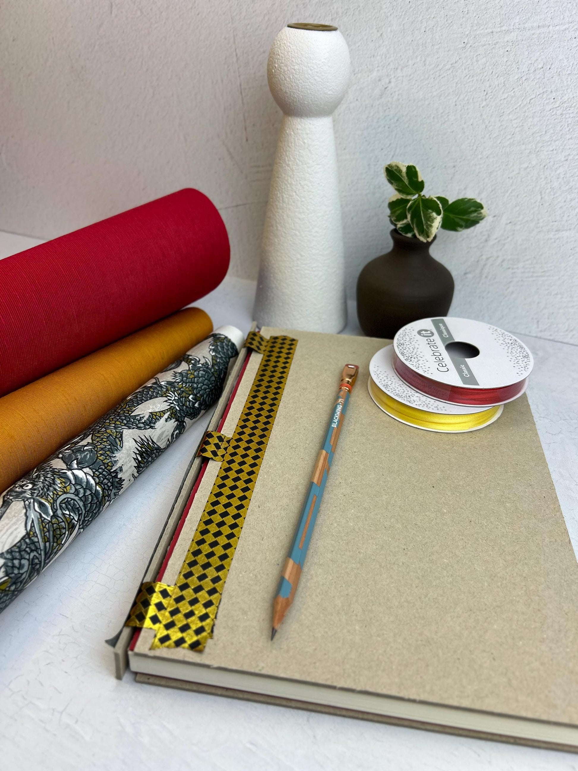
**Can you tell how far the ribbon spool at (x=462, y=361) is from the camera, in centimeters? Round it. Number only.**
50

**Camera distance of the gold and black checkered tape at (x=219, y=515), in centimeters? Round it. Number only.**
43

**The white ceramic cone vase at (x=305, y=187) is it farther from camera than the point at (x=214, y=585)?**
Yes.

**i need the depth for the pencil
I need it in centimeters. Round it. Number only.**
43

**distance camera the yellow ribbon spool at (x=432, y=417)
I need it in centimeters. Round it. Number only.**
49

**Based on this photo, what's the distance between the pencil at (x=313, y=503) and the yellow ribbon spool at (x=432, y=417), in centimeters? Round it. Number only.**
9

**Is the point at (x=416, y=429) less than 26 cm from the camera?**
No.

